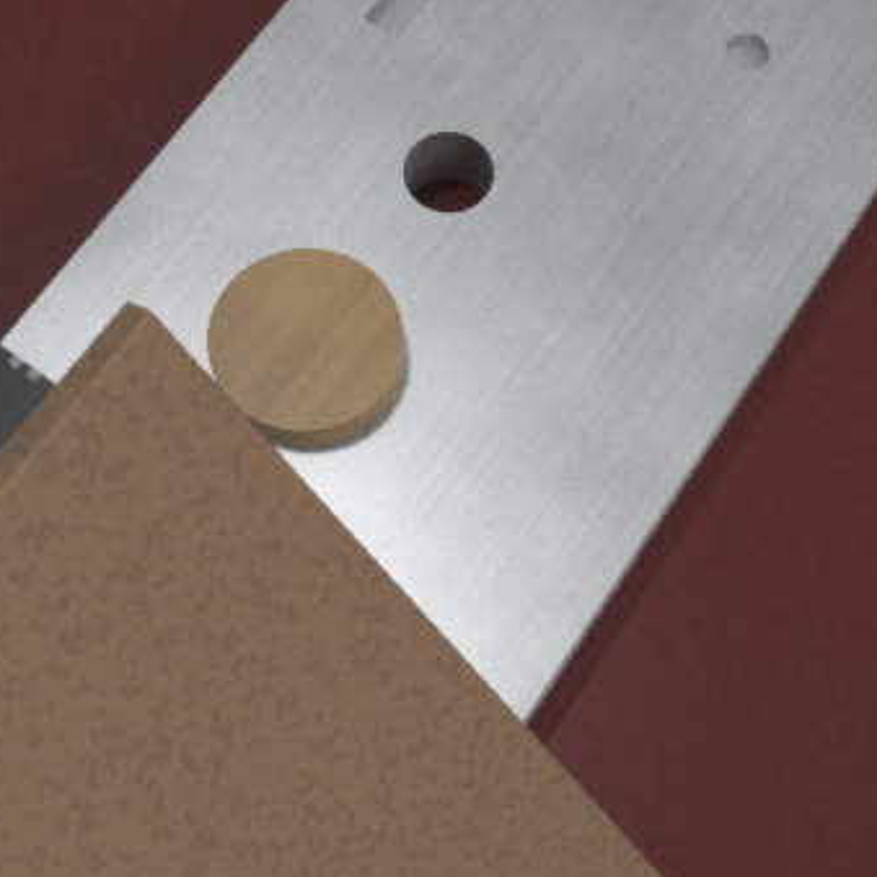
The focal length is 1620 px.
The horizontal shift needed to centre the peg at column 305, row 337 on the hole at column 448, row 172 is 4.6 centimeters.
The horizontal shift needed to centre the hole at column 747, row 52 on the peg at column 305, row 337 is 10.7 centimeters.
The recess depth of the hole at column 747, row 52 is 0.3 centimeters.
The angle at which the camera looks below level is 72°.
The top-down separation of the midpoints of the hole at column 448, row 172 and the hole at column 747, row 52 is 6.5 centimeters.
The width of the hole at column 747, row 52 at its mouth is 0.9 centimeters.
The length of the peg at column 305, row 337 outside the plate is 0.9 centimeters.
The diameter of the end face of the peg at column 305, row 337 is 3.5 centimeters.
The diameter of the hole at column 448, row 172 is 1.8 centimeters.
